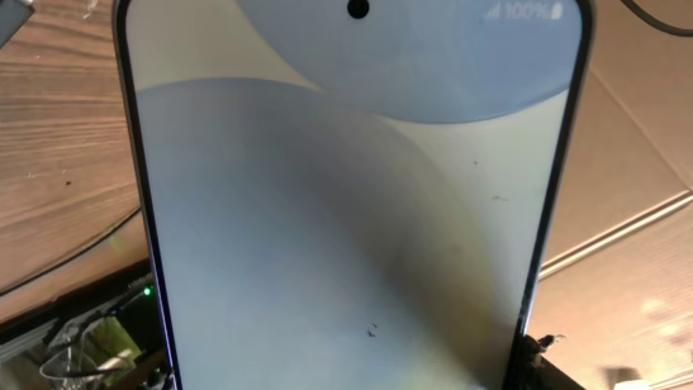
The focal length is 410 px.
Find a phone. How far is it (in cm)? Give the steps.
Pixel: (349, 123)
Edge pixels: (147, 226), (547, 226)
Apparent size = 547 - 147 = 400 px
Physical size ≈ 7.5 cm
Depth = focal length × physical size / apparent size = 410 × 7.5 / 400 = 7.7 cm
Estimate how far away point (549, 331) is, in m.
0.87
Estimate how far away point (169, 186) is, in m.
0.07
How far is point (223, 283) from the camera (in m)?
0.08
